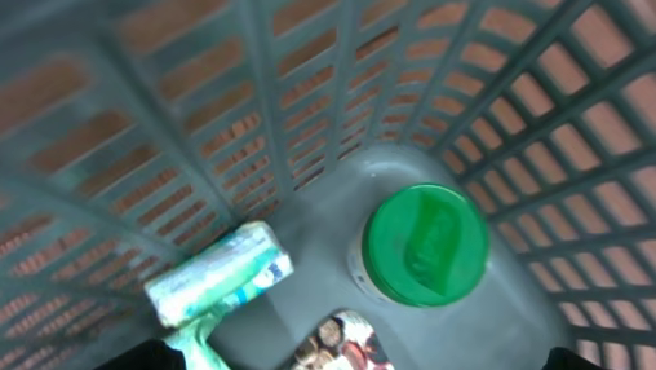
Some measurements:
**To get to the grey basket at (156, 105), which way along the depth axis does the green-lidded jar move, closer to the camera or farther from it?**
closer

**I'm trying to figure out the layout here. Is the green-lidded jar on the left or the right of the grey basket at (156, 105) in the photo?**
right

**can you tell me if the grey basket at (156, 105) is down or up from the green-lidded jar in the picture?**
up

